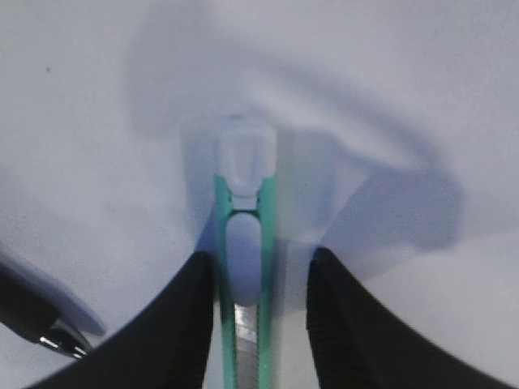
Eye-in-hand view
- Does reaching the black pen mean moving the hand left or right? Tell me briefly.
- Hmm, left.
